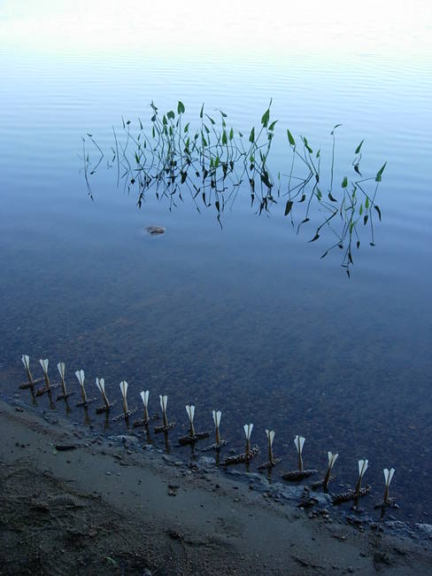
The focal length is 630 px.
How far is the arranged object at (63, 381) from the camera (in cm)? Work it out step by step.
Opposite edges: (63, 362), (64, 400)
Physical size ≈ 14.0 cm
Size in pixels = √((64 − 63)² + (400 − 362)²) = 38 px
Depth = focal length × physical size / size in pixels = 630 × 14.0 / 38 = 232.1 cm
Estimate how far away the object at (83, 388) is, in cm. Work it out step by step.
Opposite edges: (81, 369), (86, 407)
Physical size ≈ 14.0 cm
Size in pixels = √((86 − 81)² + (407 − 369)²) = 38 px
Depth = focal length × physical size / size in pixels = 630 × 14.0 / 38 = 232.1 cm
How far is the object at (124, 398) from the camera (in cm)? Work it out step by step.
Opposite edges: (125, 380), (115, 421)
Physical size ≈ 15.3 cm
Size in pixels = √((125 − 115)² + (421 − 380)²) = 42 px
Depth = focal length × physical size / size in pixels = 630 × 15.3 / 42 = 229.5 cm
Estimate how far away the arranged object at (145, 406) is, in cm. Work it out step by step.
Opposite edges: (148, 390), (139, 427)
Physical size ≈ 13.5 cm
Size in pixels = √((148 − 139)² + (427 − 390)²) = 38 px
Depth = focal length × physical size / size in pixels = 630 × 13.5 / 38 = 223.8 cm
